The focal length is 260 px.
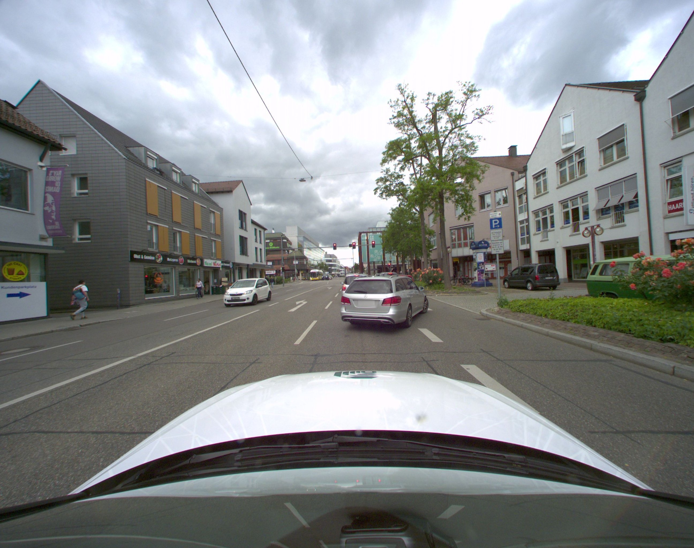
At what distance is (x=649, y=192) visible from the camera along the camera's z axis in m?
15.3

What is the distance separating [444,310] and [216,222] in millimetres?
24174

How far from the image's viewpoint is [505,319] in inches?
316

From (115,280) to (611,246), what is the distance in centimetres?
3518

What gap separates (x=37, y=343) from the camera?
7.07 metres

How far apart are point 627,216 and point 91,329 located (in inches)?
1117

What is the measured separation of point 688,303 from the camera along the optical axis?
216 inches

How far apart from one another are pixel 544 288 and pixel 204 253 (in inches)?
1099

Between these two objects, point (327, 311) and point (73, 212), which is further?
point (73, 212)

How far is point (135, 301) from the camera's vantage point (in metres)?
16.1

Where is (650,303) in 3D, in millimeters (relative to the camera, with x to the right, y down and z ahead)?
(6860, 705, 5970)

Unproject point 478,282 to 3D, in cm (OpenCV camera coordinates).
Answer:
(1136, 85, 2335)

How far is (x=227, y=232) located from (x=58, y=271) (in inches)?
604

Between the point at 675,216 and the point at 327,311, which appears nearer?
the point at 327,311

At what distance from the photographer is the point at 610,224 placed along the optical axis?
58.3 feet

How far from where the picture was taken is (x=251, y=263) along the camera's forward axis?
34.7 metres

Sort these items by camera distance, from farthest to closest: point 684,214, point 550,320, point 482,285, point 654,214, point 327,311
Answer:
point 482,285 > point 654,214 > point 684,214 > point 327,311 > point 550,320

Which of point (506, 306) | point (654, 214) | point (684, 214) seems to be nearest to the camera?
point (506, 306)

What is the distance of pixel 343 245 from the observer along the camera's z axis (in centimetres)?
4151

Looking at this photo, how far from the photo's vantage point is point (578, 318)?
6.22 meters

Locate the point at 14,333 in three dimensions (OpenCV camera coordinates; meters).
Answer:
(-10.97, 1.95, 8.44)

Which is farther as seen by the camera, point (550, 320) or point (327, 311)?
point (327, 311)

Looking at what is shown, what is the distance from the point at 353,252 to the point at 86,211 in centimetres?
5868
